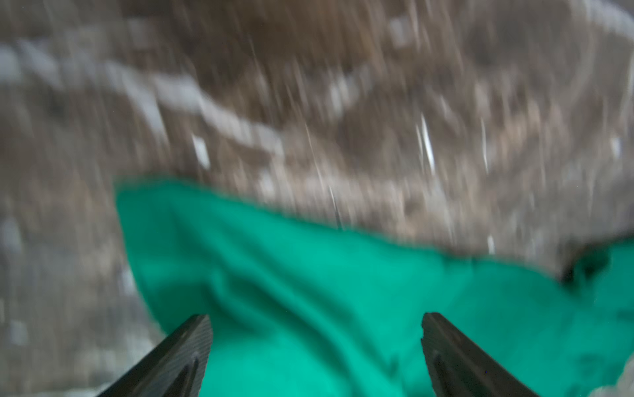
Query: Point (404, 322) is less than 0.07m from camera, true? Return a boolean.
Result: False
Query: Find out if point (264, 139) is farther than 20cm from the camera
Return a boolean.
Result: False
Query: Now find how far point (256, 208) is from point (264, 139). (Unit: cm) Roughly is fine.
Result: 3cm.
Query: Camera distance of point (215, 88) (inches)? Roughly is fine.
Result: 4in.
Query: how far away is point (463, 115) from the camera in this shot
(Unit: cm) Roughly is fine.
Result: 13cm.
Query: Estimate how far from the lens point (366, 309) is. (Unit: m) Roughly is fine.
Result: 0.16m.
